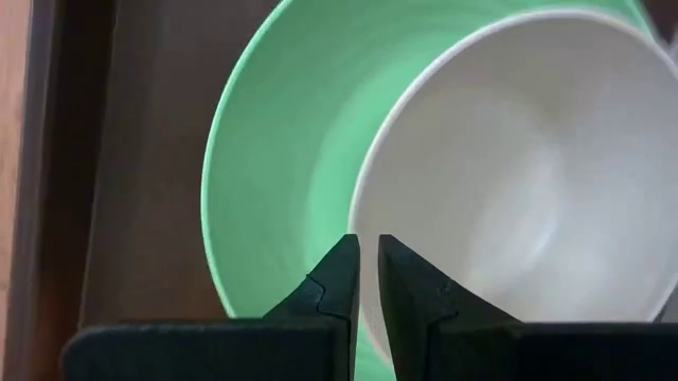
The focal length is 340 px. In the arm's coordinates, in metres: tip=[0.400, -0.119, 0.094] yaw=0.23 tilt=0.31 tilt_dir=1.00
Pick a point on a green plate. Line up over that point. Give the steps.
Green plate: at (337, 53)
Spot straight below the gripper: (325, 207)
Error right in the image ≈ 0.002 m
Error up in the image ≈ 0.078 m
Image right, in the arm's axes = (cos(yaw), sin(yaw)) = (cos(0.23), sin(0.23)) = (0.974, 0.228)
Image up, in the arm's axes = (-sin(yaw), cos(yaw)) = (-0.228, 0.974)
Move = error right · image right + error up · image up = 0.002 · (0.974, 0.228) + 0.078 · (-0.228, 0.974) = (-0.016, 0.076) m
Target = tip + move = (0.400, -0.119) + (-0.016, 0.076) = (0.384, -0.043) m
Length of the move = √((-0.016)² + 0.076²) = 0.078 m
Lined up already (within 0.02 m)? 0.078 ≥ 0.02, so no
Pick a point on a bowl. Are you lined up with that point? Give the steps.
Bowl: at (519, 178)
Spot straight below the gripper: (325, 207)
Error right in the image ≈ 0.112 m
Error up in the image ≈ 0.015 m
Image right, in the arm's axes = (cos(yaw), sin(yaw)) = (cos(0.23), sin(0.23)) = (0.974, 0.228)
Image up, in the arm's axes = (-sin(yaw), cos(yaw)) = (-0.228, 0.974)
Move = error right · image right + error up · image up = 0.112 · (0.974, 0.228) + 0.015 · (-0.228, 0.974) = (0.106, 0.040) m
Target = tip + move = (0.400, -0.119) + (0.106, 0.040) = (0.506, -0.079) m
Length of the move = √(0.106² + 0.040²) = 0.113 m
Lined up (within 0.02 m)? 0.113 ≥ 0.02, so no
